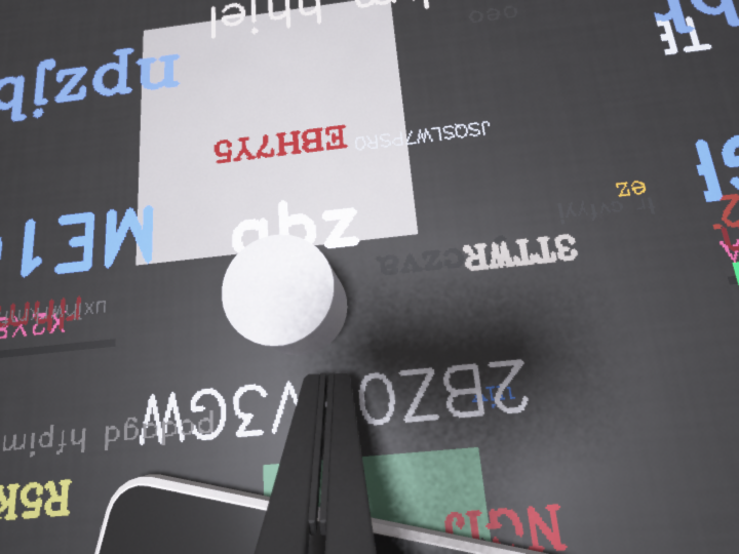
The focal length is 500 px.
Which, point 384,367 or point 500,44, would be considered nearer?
point 384,367

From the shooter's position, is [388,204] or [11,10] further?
[11,10]

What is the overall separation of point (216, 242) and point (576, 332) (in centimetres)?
11.5

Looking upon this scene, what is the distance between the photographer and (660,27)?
0.167 meters

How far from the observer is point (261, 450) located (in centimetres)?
14.5

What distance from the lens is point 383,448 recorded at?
0.465 ft

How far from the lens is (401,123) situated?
0.546 feet

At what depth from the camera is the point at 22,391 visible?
0.509ft

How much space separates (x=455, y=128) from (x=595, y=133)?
0.146 feet

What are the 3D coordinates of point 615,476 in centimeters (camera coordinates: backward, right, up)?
(-13.5, 6.7, -5.4)

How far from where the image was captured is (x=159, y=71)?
18.0 cm

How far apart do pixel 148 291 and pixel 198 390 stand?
0.036 meters

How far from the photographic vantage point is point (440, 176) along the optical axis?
0.527 feet

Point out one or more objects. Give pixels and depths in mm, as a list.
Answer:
- cylinder [284,295]: 128 mm

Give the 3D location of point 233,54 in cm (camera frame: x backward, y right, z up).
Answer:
(-17.9, -4.9, 8.0)

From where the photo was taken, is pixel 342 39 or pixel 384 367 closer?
pixel 384 367

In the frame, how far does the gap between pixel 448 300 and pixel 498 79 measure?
0.078 meters

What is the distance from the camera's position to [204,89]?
0.579ft
